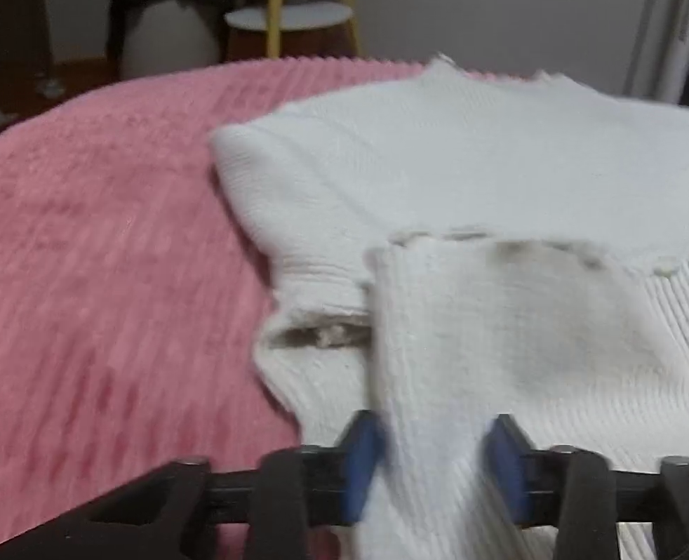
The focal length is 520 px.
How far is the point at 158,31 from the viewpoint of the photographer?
1.426 metres

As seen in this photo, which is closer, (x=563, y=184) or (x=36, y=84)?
(x=563, y=184)

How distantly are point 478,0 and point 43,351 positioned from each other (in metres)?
1.729

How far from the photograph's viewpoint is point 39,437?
17.2 centimetres

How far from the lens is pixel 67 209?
0.279m

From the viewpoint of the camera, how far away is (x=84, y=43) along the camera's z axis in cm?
193.7

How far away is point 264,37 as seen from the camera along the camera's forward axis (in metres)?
1.424

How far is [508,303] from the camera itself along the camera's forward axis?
0.162m

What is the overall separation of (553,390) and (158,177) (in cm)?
24.8

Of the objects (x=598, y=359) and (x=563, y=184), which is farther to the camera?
(x=563, y=184)

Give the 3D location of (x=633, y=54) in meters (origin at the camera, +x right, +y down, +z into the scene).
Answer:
(0.953, -0.793, 1.467)

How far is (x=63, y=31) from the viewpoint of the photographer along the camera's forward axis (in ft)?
6.272

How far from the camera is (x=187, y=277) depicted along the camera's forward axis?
0.774 ft

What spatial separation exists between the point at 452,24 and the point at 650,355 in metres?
1.726

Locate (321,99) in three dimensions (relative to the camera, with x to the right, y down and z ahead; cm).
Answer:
(-1.8, -12.0, 33.6)

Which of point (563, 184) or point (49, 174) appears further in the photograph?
point (49, 174)

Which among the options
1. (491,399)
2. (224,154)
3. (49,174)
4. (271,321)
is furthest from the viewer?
(49,174)

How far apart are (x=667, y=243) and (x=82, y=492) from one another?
29.0 cm

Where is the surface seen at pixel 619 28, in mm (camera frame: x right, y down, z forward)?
(884, -865, 1429)

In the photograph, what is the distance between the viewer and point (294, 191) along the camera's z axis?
0.242m

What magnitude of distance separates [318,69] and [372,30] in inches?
57.22

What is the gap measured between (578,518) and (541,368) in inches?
3.47

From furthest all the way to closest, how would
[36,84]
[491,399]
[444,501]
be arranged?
[36,84] → [491,399] → [444,501]
